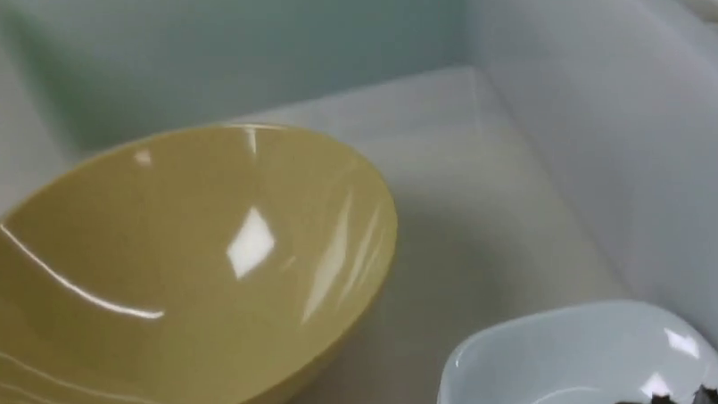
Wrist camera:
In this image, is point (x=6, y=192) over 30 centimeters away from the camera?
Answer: yep
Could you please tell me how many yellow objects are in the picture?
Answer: There is one yellow object.
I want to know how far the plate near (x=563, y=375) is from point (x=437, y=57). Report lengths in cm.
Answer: about 35 centimeters
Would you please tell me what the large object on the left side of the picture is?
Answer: It is a bowl.
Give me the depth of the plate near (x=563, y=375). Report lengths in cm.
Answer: about 38 centimeters
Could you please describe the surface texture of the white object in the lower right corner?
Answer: Its surface is smooth and glossy, with bright reflections.
